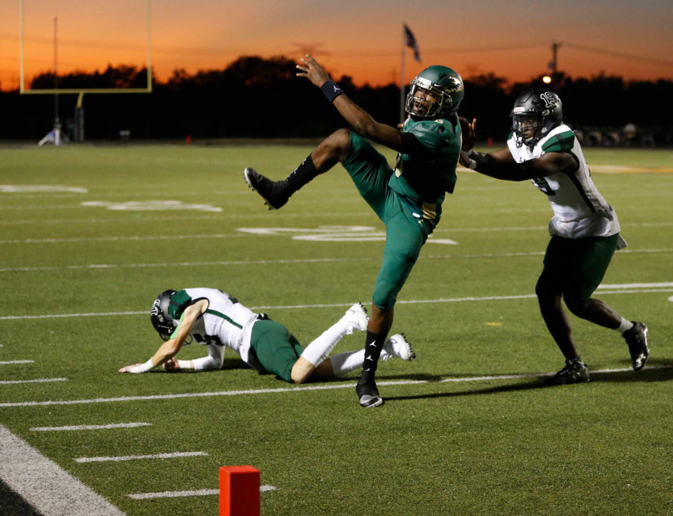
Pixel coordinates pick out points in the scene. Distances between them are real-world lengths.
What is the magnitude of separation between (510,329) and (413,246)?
16.6ft

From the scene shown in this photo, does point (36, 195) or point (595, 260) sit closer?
point (595, 260)

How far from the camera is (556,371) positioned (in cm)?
1406

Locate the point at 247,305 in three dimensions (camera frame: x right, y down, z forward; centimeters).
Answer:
(-77, 41, 1873)

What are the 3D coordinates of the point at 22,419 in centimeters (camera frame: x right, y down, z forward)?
(-163, 84, 1134)

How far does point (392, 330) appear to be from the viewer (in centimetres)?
1658

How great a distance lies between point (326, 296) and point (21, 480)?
10.5 metres

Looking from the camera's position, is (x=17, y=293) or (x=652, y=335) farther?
(x=17, y=293)

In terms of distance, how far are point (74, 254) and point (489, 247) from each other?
17.3 ft

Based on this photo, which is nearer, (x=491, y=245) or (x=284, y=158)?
(x=491, y=245)

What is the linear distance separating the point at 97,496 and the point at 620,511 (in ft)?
6.92

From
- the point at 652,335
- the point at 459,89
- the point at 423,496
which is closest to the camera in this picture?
the point at 423,496

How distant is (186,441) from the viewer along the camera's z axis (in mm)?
10547

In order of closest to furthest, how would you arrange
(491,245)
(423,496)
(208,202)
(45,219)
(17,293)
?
(423,496)
(17,293)
(491,245)
(45,219)
(208,202)

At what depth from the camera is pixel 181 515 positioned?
850 cm

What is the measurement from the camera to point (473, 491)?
9.10 m

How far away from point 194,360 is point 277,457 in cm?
404

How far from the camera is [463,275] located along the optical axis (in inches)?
877

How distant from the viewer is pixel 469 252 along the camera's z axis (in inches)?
1024

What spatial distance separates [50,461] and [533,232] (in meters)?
21.2

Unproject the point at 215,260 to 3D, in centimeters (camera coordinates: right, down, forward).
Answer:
(-136, 3, 2444)

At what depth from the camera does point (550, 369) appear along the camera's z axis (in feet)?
46.4

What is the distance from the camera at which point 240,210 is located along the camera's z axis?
3716 centimetres
